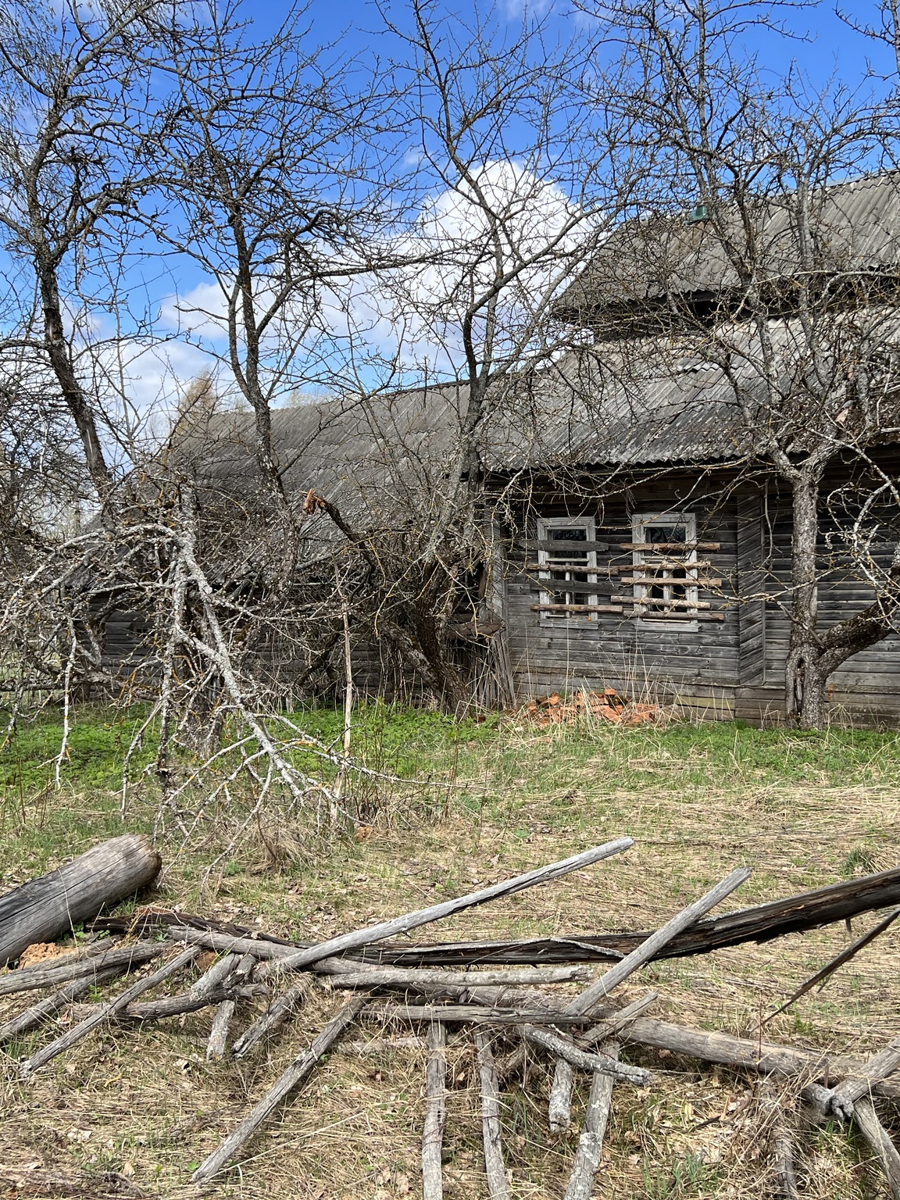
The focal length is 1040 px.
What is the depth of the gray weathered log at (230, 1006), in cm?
387.1
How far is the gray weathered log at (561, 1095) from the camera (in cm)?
327.0
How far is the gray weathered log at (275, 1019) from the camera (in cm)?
388.7
